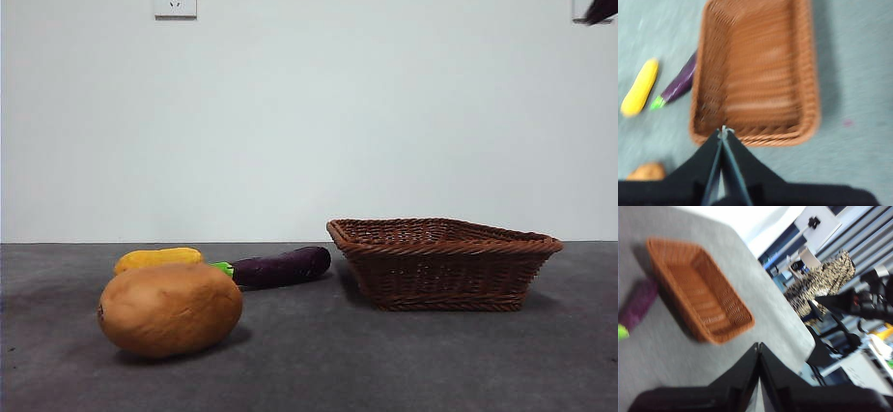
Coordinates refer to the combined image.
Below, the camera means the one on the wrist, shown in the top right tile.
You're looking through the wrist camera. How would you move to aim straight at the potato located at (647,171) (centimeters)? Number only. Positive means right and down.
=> (-13.7, +22.1)
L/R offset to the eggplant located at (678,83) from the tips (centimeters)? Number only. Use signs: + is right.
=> -9.3
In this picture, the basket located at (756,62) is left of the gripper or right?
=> right
